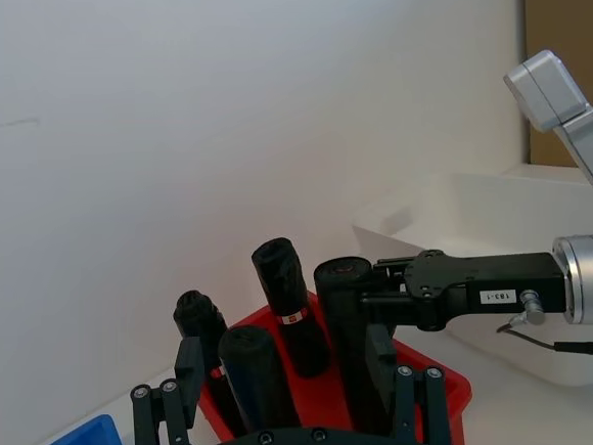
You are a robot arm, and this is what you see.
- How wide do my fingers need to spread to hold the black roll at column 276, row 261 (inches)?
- Somewhere near 1.5in.
